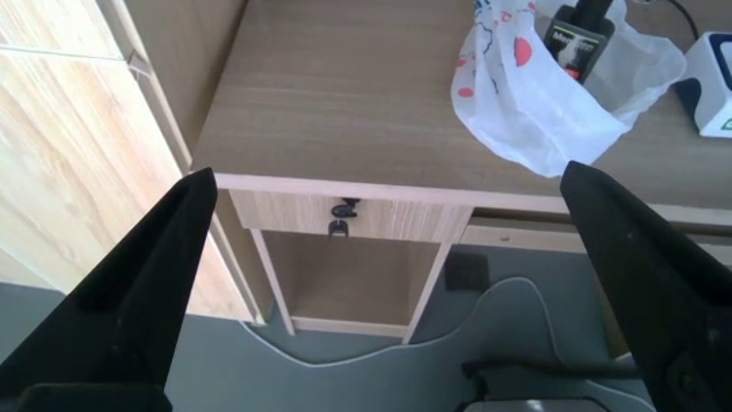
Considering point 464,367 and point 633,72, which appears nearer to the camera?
point 633,72

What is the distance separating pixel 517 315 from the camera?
3.745 feet

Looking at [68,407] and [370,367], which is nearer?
[68,407]

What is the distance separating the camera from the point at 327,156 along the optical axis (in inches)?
19.20

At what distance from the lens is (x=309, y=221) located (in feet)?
1.819

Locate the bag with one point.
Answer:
[549, 63]

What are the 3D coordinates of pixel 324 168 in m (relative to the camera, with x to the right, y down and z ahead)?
(-0.045, -0.039, 0.477)

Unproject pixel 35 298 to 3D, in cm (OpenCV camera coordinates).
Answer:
(-87.8, 24.7, 114.8)

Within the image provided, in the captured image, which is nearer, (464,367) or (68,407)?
(68,407)

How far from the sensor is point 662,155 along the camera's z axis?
52.1 cm

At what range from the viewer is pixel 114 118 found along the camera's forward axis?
0.465 m

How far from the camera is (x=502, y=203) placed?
48.5 centimetres

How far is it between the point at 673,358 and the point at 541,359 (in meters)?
1.106

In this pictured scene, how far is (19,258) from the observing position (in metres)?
0.875

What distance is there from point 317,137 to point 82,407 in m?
0.452

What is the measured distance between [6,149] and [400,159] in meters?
0.495

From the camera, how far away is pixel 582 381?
106.1cm

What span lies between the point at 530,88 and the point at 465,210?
154 mm
